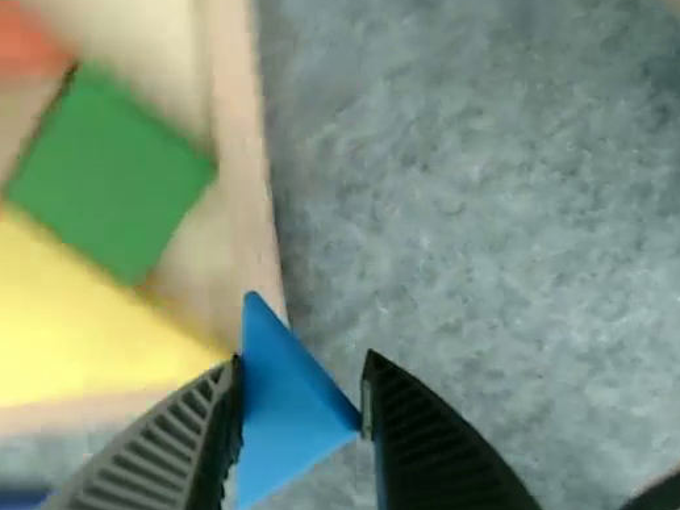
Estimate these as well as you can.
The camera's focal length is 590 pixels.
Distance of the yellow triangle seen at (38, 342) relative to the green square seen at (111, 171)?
5.1 centimetres
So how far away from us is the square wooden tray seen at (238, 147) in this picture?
13.5 centimetres
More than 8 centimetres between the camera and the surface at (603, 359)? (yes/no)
yes
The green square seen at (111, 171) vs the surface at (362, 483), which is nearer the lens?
the green square seen at (111, 171)
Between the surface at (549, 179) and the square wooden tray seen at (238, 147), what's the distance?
7.6 centimetres
